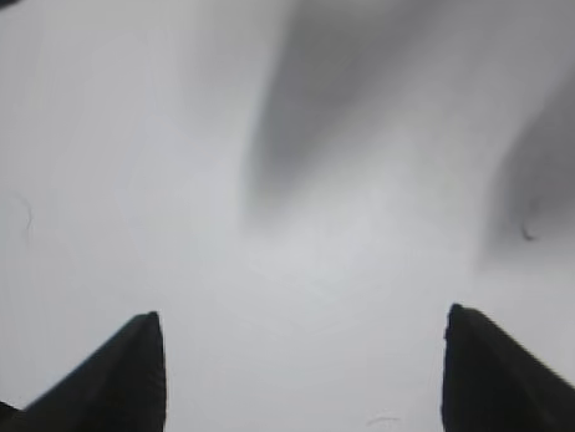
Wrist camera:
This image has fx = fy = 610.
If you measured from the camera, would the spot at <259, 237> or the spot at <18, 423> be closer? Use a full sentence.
In this photo, of the spot at <259, 237> and the spot at <18, 423>, the one closer to the camera is the spot at <18, 423>.

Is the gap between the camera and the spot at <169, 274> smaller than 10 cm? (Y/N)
N

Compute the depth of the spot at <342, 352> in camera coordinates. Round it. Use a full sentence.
The distance between the lens and the spot at <342, 352> is 18 cm.

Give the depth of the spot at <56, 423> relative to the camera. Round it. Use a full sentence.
From the lens, the spot at <56, 423> is about 8 cm away.

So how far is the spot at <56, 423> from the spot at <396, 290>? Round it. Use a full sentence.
The vector from the spot at <56, 423> to the spot at <396, 290> has a length of 10 cm.

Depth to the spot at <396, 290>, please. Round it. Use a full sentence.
In camera coordinates, the spot at <396, 290> has a depth of 17 cm.

